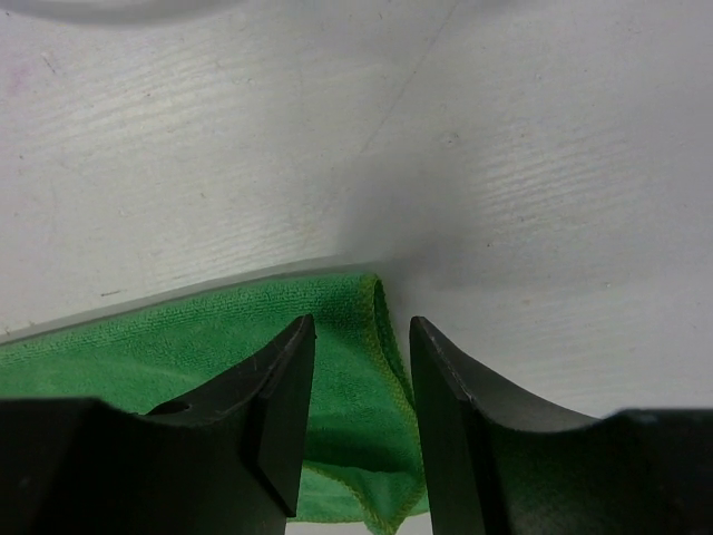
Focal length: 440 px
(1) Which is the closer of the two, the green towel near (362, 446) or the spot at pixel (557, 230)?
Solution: the spot at pixel (557, 230)
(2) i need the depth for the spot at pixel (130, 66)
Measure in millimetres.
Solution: 140mm
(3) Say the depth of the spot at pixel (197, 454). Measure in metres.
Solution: 0.048m
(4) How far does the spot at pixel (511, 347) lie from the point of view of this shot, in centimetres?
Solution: 17.2cm
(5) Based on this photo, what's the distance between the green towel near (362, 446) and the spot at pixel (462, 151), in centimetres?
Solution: 13.7cm
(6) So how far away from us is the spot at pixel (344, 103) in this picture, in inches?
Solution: 5.4in
